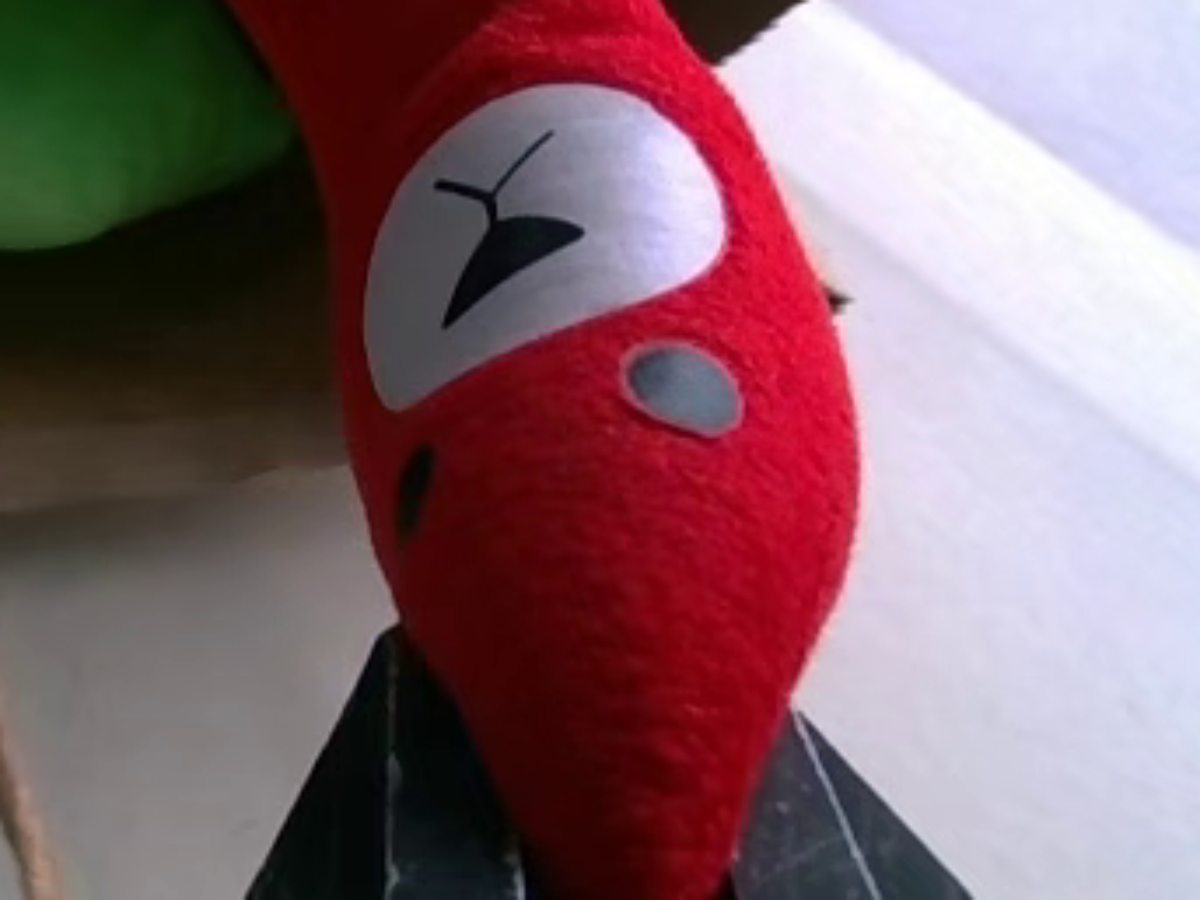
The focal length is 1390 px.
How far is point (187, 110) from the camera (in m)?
0.168
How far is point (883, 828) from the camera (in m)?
0.065
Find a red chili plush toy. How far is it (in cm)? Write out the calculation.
Pixel: (589, 362)
Edge pixels: (366, 509), (839, 357)
Size in pixels = √((839 - 366)² + (509 - 357)²) = 497 px
Actual size ≈ 2.8 cm
Depth = focal length × actual size / size in pixels = 1390 × 2.8 / 497 = 7.8 cm
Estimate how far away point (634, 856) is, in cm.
6.1
